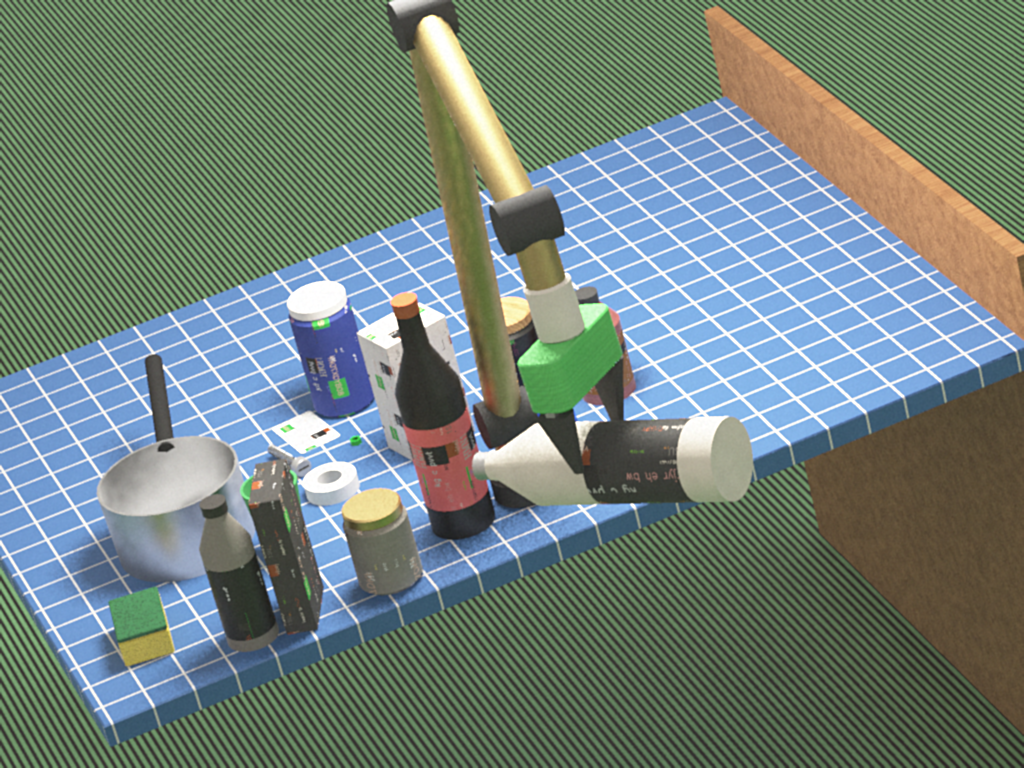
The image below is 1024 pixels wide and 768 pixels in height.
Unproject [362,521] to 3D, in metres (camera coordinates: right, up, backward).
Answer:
(-0.168, -0.154, -4.711)

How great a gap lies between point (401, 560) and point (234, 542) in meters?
0.20

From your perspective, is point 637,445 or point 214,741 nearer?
point 637,445

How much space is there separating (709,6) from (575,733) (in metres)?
2.23

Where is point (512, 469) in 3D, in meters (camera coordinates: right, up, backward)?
(0.001, -0.090, -4.436)

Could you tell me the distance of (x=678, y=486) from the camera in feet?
14.20

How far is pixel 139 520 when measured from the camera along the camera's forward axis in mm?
4851

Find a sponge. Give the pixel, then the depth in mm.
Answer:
[141,626], 4746 mm

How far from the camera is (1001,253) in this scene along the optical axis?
489.1cm

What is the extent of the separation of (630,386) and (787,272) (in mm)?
301

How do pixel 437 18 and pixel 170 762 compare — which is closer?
pixel 437 18

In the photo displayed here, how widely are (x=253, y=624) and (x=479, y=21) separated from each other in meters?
3.21

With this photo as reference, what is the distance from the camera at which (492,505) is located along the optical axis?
4.85 metres

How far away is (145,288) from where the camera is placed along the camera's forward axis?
23.432 ft

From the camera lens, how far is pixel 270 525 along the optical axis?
4662mm

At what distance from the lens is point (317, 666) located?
600.5 cm

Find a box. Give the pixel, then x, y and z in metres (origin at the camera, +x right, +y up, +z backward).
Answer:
(286, 546), at (-0.251, -0.181, -4.675)

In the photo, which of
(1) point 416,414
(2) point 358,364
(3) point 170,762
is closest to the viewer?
(1) point 416,414

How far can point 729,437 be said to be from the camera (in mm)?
4330
